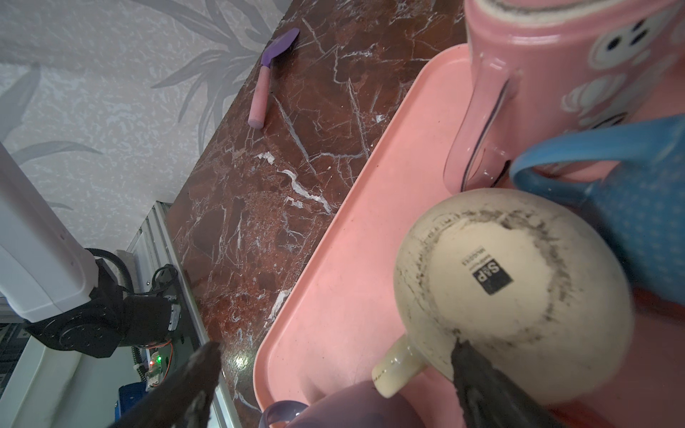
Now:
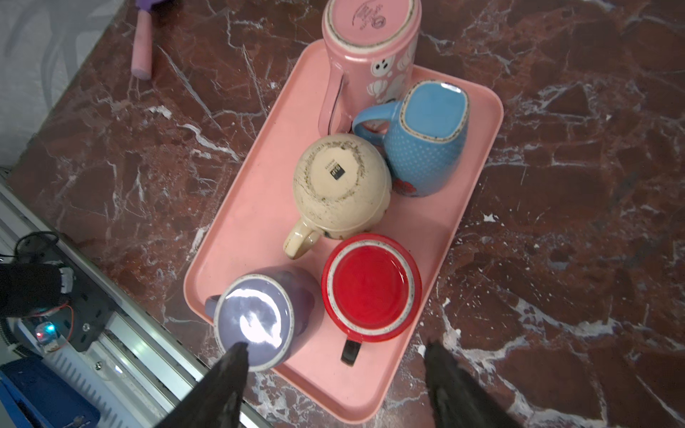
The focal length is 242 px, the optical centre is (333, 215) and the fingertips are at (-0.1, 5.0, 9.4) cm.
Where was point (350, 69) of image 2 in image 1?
[528, 66]
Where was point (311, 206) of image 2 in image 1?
[427, 334]
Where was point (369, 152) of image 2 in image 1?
[577, 237]
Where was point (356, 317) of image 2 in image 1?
out of view
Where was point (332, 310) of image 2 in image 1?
out of view
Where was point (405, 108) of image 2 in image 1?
out of view
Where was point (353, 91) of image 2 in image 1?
[522, 108]
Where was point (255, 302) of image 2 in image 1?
out of view
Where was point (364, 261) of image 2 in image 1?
out of view
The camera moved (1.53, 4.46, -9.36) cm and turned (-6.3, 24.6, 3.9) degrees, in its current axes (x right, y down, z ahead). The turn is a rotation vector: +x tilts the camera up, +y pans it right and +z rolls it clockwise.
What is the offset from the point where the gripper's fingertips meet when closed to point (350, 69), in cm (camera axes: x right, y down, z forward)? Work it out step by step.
Match in image 1: (528, 66)
Lens distortion: small
With the camera's turn undone = (528, 66) rotated by (6.3, -24.6, -3.9) degrees = (393, 54)
Parallax in x = 393 − 350 = 43 px
Pixels from centre = 393 − 333 = 60 px
Depth = (focal length × move right − pixels from centre × move ahead) ÷ parallax = (242 × 1.53 − 60 × (-9.36)) ÷ 43 = (370.26 − (-561.6)) ÷ 43 = 931.86 ÷ 43 = 21.7 cm
Right of the camera ≈ 1.6 cm
Down from the camera ≈ -12.3 cm
From the fingertips = (right, down, depth) − fingertips = (1.6, -12.3, 21.7) − (-0.1, 5.0, 9.4) = (1.7, -17.3, 12.3) cm
Is that point where the fingertips would close? no
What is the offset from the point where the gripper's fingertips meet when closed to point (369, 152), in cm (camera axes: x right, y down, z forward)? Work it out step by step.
Match in image 1: (577, 237)
Lens distortion: small
With the camera's turn undone = (577, 237) rotated by (6.3, -24.6, -3.9) degrees = (424, 198)
Parallax in x = 424 − 369 = 55 px
Pixels from centre = 424 − 333 = 91 px
Depth = (focal length × move right − pixels from centre × move ahead) ÷ parallax = (242 × 1.53 − 91 × (-9.36)) ÷ 55 = (370.26 − (-851.76)) ÷ 55 = 1222.02 ÷ 55 = 22.2 cm
Right of the camera ≈ 3.3 cm
Down from the camera ≈ -5.4 cm
From the fingertips = (right, down, depth) − fingertips = (3.3, -5.4, 22.2) − (-0.1, 5.0, 9.4) = (3.4, -10.4, 12.8) cm
Is that point where the fingertips would close? no
